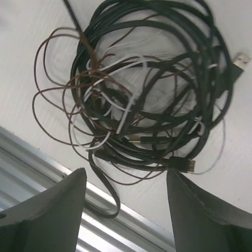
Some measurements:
<question>Left or right: where is the USB plug at column 242, row 60 relative to the jaws? Answer in a sentence.</question>
<answer>Pretty sure it's right.</answer>
<question>How far from the camera would you say the USB plug at column 242, row 60 is in mm? No need to be exact. Answer in a sentence.</question>
<answer>That's 255 millimeters.</answer>
